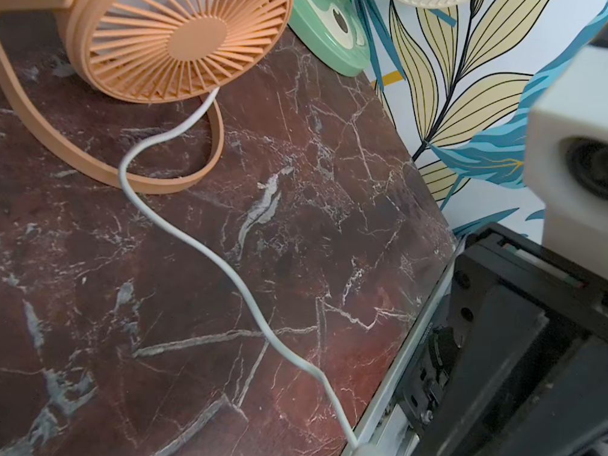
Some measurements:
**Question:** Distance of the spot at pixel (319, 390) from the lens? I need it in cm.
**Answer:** Estimated at 30.8 centimeters.

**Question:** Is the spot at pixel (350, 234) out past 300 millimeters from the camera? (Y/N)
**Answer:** Y

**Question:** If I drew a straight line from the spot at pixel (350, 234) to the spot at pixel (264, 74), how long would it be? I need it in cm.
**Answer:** Close to 18.0 centimeters.

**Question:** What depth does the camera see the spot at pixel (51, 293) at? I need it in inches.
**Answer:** Around 8.6 inches.

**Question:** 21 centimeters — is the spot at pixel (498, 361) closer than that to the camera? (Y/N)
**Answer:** Y

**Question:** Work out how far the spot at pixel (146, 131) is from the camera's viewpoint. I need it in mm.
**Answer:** The depth is 302 millimeters.

